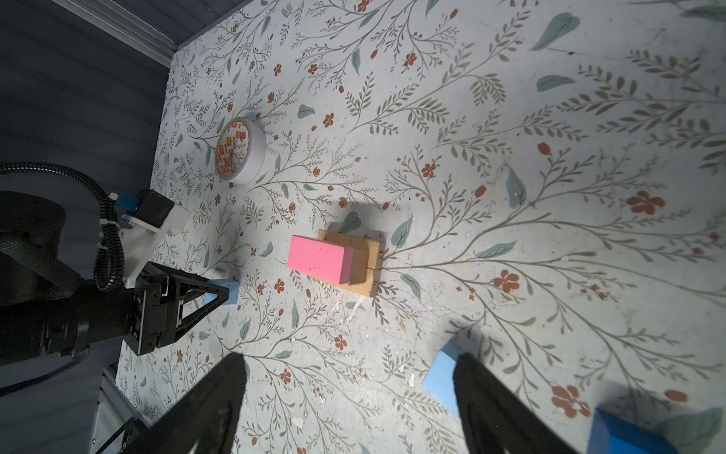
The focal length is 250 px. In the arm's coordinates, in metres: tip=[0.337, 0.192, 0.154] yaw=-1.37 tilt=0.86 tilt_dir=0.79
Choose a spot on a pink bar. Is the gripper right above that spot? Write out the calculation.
Pink bar: at (316, 257)
Going straight down, the gripper lands at: (440, 318)
Gap right in the picture: about -0.085 m
Gap up in the picture: about 0.048 m
Picture right, in the arm's axes = (cos(yaw), sin(yaw)) = (cos(-1.37), sin(-1.37)) = (0.199, -0.980)
Picture up, in the arm's axes = (-sin(yaw), cos(yaw)) = (0.980, 0.199)
Move = gap right * picture right + gap up * picture up = -0.085 * (0.199, -0.980) + 0.048 * (0.980, 0.199) = (0.030, 0.093) m
Goal = tip + move = (0.337, 0.192) + (0.030, 0.093) = (0.367, 0.285) m
Distance to move = sqrt(0.030^2 + 0.093^2) = 0.098 m
Lined up (within 0.02 m)? 0.098 >= 0.02, so no
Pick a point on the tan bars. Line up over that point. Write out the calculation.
Tan bars: at (375, 259)
Going straight down, the gripper lands at: (440, 318)
Gap right in the picture: about -0.051 m
Gap up in the picture: about 0.048 m
Picture right, in the arm's axes = (cos(yaw), sin(yaw)) = (cos(-1.37), sin(-1.37)) = (0.199, -0.980)
Picture up, in the arm's axes = (-sin(yaw), cos(yaw)) = (0.980, 0.199)
Move = gap right * picture right + gap up * picture up = -0.051 * (0.199, -0.980) + 0.048 * (0.980, 0.199) = (0.037, 0.060) m
Goal = tip + move = (0.337, 0.192) + (0.037, 0.060) = (0.374, 0.252) m
Distance to move = sqrt(0.037^2 + 0.060^2) = 0.070 m
Already lined up (within 0.02 m)? 0.070 >= 0.02, so no
